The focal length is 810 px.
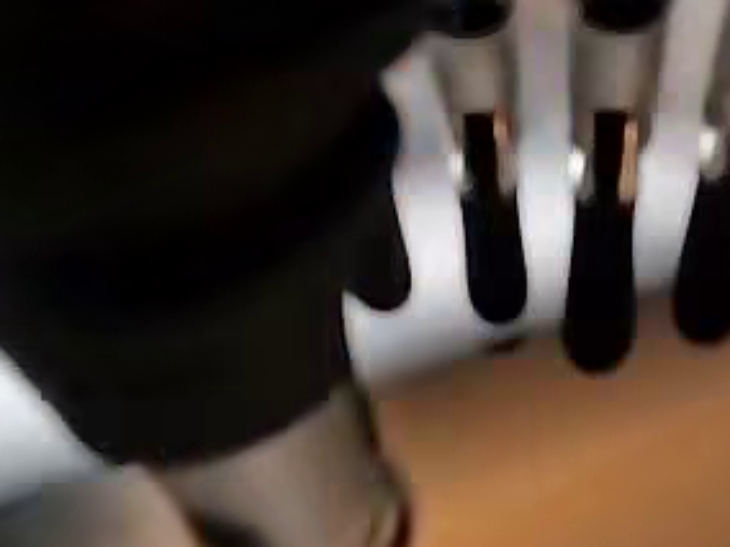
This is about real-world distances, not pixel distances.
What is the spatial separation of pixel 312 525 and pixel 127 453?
0.066 m

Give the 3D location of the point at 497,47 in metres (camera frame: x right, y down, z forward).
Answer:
(0.017, -0.028, 0.105)

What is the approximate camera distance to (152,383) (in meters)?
0.139

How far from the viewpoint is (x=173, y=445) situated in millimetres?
157

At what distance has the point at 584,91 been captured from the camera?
4.84 inches

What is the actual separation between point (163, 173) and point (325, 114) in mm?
21

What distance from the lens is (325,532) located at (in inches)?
8.41

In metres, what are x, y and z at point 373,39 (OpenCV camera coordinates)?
(0.002, -0.027, 0.102)

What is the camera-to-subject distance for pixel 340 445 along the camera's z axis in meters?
0.208

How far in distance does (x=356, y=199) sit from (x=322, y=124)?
16 millimetres

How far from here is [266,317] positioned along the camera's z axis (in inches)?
5.21

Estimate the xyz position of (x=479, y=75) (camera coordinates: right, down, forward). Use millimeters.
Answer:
(15, -25, 109)

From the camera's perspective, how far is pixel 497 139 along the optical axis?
12.3 cm

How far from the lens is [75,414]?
0.149m

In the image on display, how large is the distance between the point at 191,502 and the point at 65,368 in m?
0.074

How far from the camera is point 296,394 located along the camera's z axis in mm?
153
